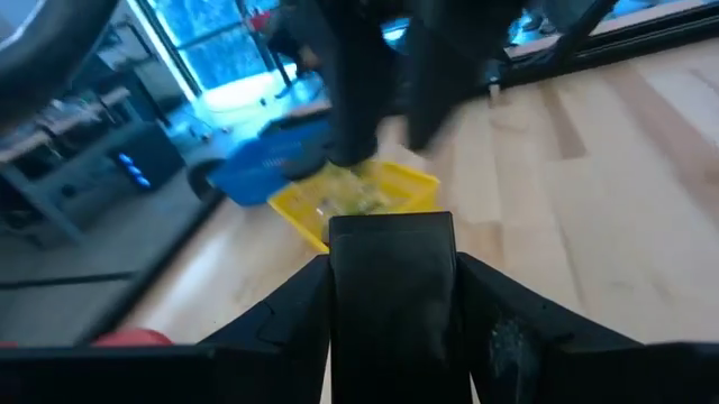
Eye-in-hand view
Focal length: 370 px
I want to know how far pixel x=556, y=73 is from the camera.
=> 0.509 m.
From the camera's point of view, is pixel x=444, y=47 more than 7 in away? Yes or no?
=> No.
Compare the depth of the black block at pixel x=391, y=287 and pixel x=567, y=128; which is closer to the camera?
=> The black block at pixel x=391, y=287.
